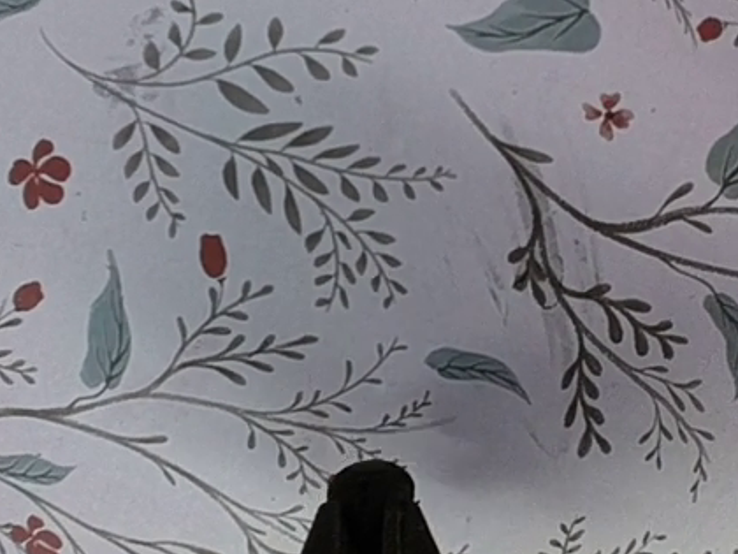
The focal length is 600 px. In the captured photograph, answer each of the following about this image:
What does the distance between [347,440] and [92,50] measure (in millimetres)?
107

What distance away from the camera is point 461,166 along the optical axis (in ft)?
0.409

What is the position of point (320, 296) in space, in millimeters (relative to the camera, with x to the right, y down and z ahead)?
(-10, 4, 127)

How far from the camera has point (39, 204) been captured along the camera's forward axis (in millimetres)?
127

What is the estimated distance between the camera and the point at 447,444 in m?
0.129

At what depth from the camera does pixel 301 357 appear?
12.8 centimetres

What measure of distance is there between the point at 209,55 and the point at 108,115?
2.8cm

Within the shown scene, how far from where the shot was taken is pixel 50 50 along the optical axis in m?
0.124

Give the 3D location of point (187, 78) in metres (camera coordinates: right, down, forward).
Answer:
(-0.041, -0.044, 0.124)

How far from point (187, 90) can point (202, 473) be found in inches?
3.43

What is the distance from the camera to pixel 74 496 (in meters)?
0.132

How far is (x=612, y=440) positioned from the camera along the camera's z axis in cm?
12.9

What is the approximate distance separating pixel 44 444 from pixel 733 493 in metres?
0.175

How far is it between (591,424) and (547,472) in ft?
0.048

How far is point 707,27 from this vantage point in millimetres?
121

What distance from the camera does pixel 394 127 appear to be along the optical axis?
124 millimetres

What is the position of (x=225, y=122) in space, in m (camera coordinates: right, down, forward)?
(-0.031, -0.033, 0.125)

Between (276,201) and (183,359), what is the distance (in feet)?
0.135
